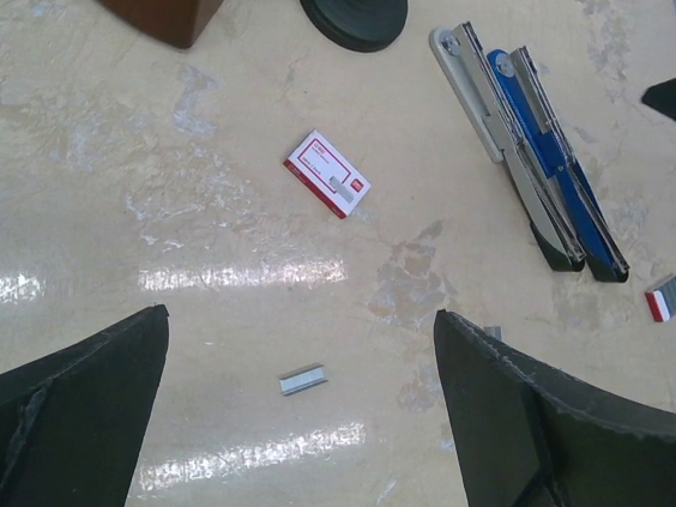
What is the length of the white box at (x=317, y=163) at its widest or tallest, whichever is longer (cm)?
6.7 centimeters
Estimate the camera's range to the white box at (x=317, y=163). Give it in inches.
15.1 inches
